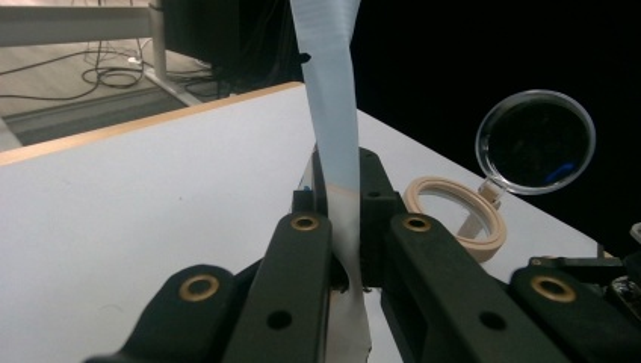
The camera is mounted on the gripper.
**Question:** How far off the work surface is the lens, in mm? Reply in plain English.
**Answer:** It's 239 mm up.

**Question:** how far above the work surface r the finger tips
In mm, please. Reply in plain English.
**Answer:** The tips are 178 mm up.

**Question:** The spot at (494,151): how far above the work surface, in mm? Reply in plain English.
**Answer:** It's 126 mm up.

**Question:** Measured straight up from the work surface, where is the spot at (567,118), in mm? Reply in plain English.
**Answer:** Its height is 171 mm.

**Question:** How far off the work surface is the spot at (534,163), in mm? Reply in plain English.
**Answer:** It's 132 mm up.

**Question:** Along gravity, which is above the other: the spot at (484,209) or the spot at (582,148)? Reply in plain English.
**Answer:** The spot at (582,148) is higher.

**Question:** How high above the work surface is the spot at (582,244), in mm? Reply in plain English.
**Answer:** It's 0 mm up.

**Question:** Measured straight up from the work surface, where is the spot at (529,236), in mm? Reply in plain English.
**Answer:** It's 0 mm up.

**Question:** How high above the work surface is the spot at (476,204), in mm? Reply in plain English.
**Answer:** Its height is 90 mm.

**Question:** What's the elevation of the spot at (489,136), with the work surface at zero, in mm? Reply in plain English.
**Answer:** Its height is 135 mm.

